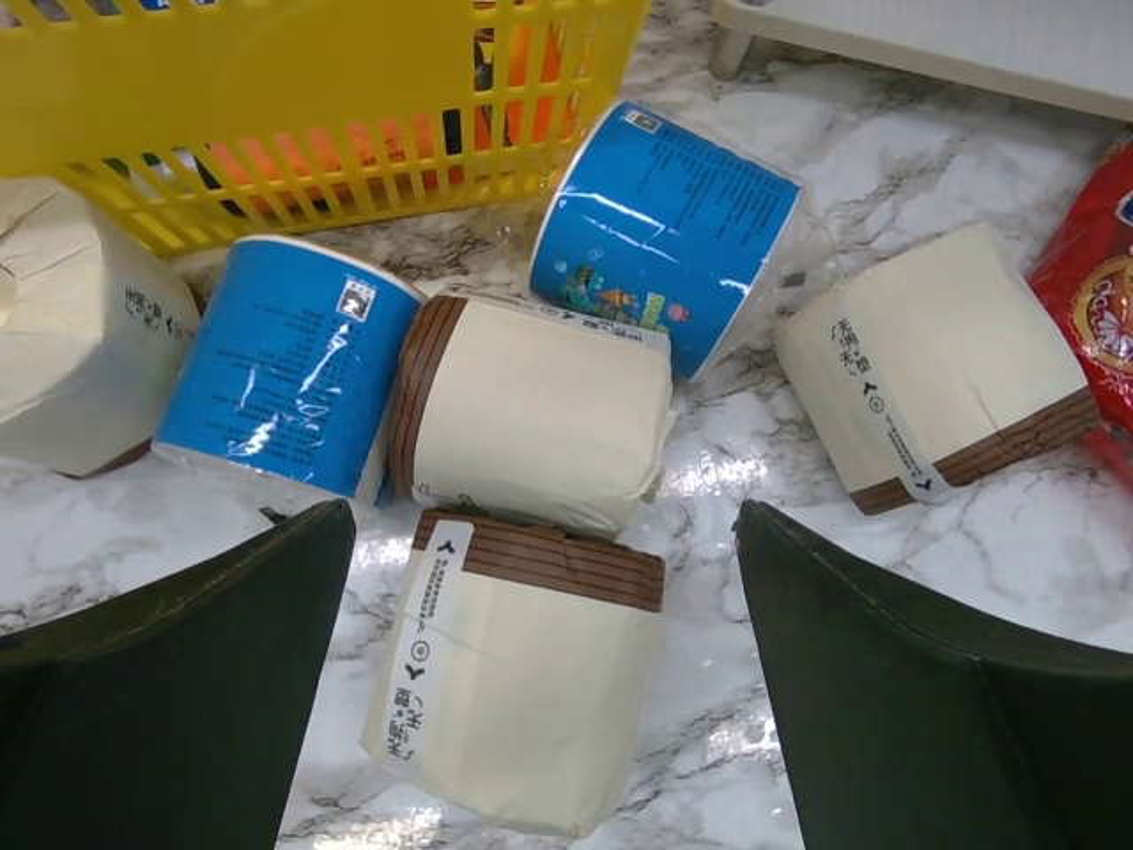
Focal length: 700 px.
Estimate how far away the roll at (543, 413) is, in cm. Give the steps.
Physical size ≈ 11.3 cm
Opposite edges: (397, 388), (666, 435)
Apparent size = √((666 - 397)² + (435 - 388)²) = 273 px
Distance from the camera = focal length × physical size / apparent size = 700 × 11.3 / 273 = 29.0 cm
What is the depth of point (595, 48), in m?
0.295
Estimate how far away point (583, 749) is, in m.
0.266
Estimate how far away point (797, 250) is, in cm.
31.6
